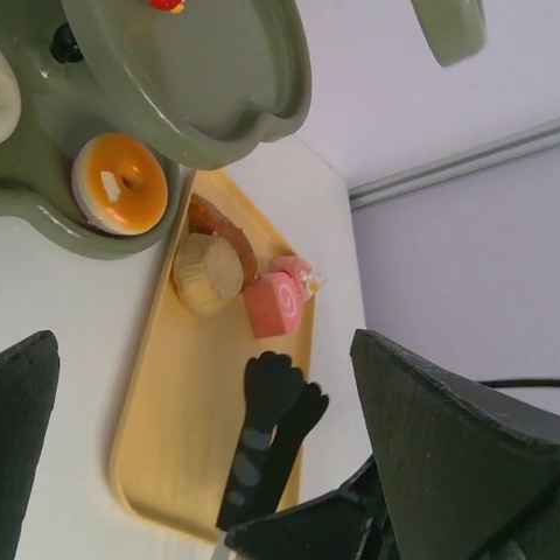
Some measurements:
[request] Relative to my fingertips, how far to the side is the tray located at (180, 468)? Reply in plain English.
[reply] Roughly 0.020 meters to the left for the tray located at (180, 468).
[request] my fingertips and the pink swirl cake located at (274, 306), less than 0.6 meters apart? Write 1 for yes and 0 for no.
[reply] 1
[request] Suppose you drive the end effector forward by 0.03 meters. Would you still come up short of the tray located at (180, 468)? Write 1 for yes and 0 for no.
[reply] 1
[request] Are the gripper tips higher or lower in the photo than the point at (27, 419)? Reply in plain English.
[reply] In the photo, the gripper tips appear higher than the point at (27, 419).
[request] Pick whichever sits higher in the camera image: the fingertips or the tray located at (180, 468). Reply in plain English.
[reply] In the camera image, the fingertips appear higher than the tray located at (180, 468).
